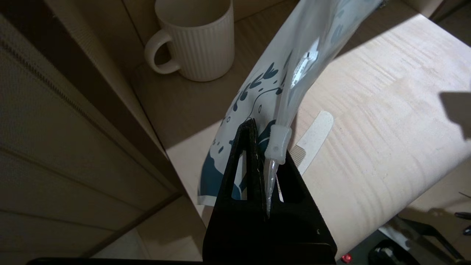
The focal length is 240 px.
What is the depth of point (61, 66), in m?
0.13
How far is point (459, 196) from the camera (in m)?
1.03
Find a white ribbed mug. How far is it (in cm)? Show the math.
Position in the image: (198, 40)
Endpoints: (148, 41), (234, 41)
Size in the image = 234 − 148 = 86 px
Real size ≈ 10.7 cm
Depth = focal length × real size ÷ size in the image = 240 × 10.7 ÷ 86 = 29.9 cm
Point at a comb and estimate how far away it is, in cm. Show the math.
Position in the image: (314, 135)
Endpoints: (303, 135), (320, 147)
Size in the image = √((320 − 303)² + (147 − 135)²) = 21 px
Real size ≈ 2.5 cm
Depth = focal length × real size ÷ size in the image = 240 × 2.5 ÷ 21 = 28.6 cm
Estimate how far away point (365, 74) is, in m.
0.34
